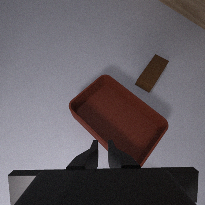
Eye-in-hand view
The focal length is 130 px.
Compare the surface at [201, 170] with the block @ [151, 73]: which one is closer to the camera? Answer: The surface at [201, 170].
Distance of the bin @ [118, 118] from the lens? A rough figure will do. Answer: About 36 cm.
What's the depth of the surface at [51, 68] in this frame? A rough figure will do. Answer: About 43 cm.
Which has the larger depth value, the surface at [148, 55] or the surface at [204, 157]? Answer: The surface at [148, 55].
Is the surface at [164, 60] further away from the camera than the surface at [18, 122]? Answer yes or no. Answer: Yes.
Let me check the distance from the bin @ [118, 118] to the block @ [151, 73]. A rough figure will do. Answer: About 18 cm.
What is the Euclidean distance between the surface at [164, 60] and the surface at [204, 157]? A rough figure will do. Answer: About 31 cm.
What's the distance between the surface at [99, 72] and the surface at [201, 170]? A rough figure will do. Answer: About 40 cm.
